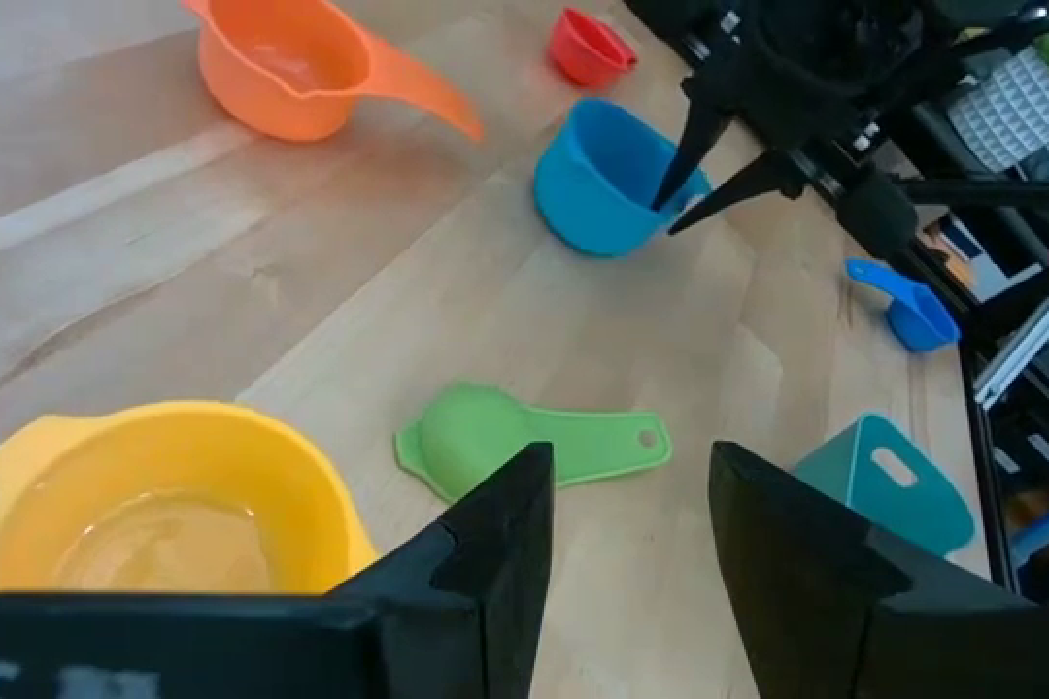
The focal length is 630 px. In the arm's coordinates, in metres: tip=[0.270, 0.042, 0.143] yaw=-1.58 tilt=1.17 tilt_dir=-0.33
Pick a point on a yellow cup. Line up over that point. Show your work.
Yellow cup: pixel (148, 507)
Spot straight below the gripper: (329, 661)
Error right in the image ≈ -0.066 m
Error up in the image ≈ 0.028 m
Image right, in the arm's axes = (cos(yaw), sin(yaw)) = (cos(-1.58), sin(-1.58)) = (-0.009, -1.000)
Image up, in the arm's axes = (-sin(yaw), cos(yaw)) = (1.000, -0.009)
Move = error right × image right + error up × image up = -0.066 × (-0.009, -1.000) + 0.028 × (1.000, -0.009) = (0.029, 0.066) m
New position = tip + move = (0.270, 0.042) + (0.029, 0.066) = (0.299, 0.108) m
Distance to move = √(0.029² + 0.066²) = 0.072 m
Lined up already (within 0.02 m)? 0.072 ≥ 0.02, so no
